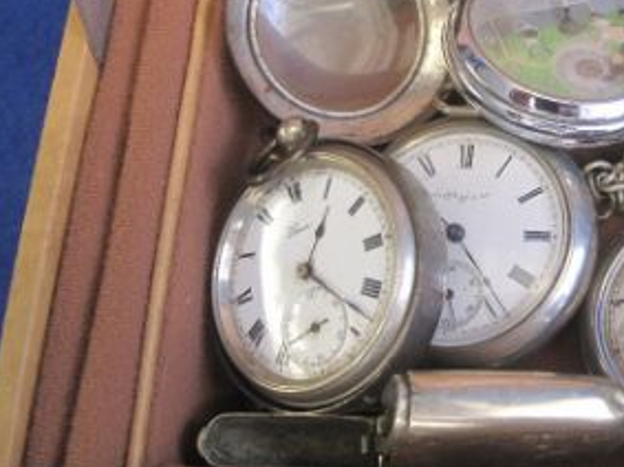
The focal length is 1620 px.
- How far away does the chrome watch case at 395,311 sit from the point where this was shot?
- 31.0 centimeters
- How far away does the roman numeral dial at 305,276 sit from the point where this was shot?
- 32.4 centimeters
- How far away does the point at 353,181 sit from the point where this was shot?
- 32.4 centimeters
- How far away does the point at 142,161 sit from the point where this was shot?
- 33.4 centimeters
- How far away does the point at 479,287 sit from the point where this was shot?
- 32.9 centimeters
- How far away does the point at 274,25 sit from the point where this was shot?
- 35.5 centimeters
